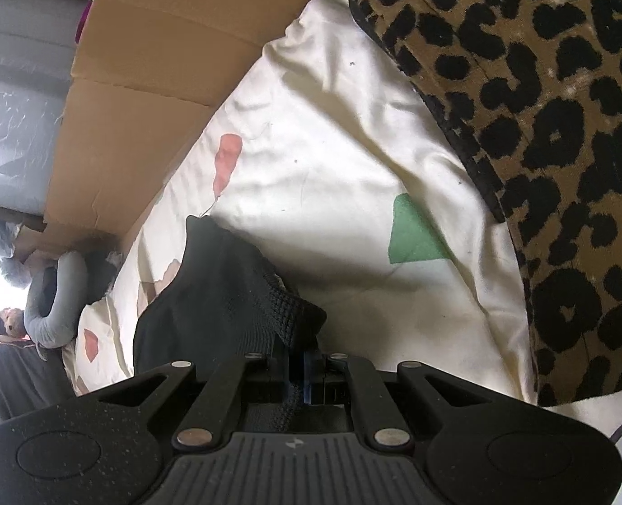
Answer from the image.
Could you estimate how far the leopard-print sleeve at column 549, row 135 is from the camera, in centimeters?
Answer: 9.2 cm.
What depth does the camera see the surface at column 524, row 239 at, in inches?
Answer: 4.4 in.
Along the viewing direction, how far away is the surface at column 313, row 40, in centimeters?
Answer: 24.1 cm.
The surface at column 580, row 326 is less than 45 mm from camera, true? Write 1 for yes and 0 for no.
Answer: 0
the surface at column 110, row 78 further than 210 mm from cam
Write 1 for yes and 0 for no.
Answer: 1
